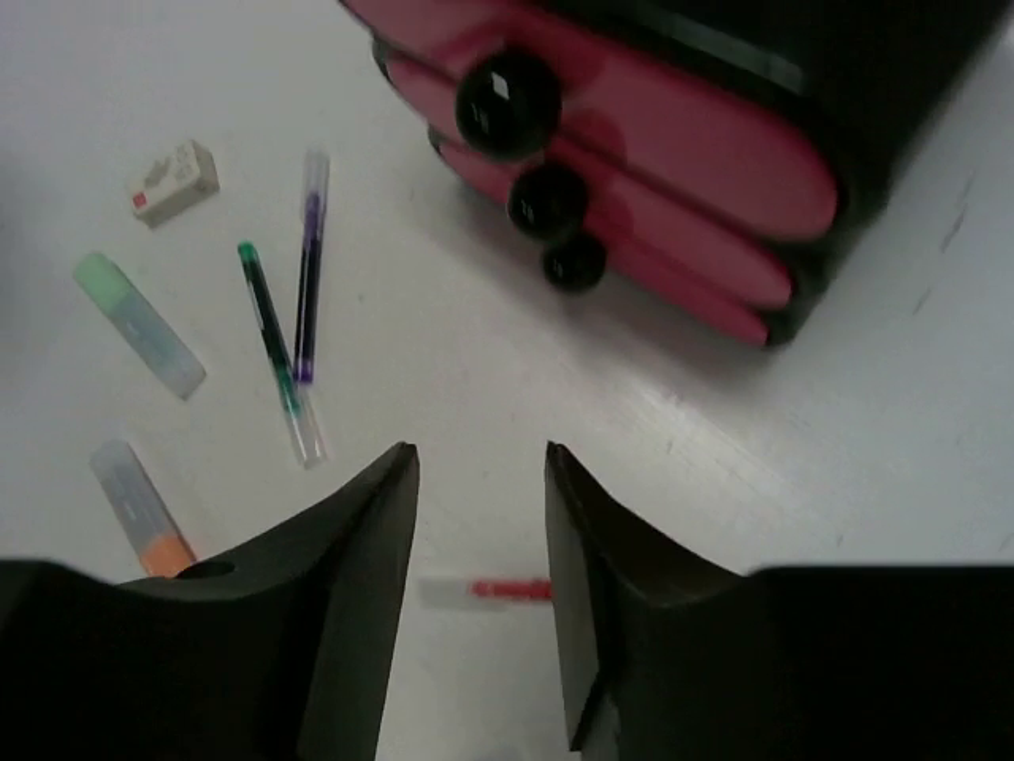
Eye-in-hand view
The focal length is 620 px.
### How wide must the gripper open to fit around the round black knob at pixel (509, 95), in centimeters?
Looks like 2.8 cm.

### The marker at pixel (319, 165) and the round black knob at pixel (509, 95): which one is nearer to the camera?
The round black knob, it seems.

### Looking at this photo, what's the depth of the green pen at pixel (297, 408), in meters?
I'd say 0.344 m.

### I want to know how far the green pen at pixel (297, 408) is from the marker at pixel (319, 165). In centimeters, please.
roughly 14.9 cm

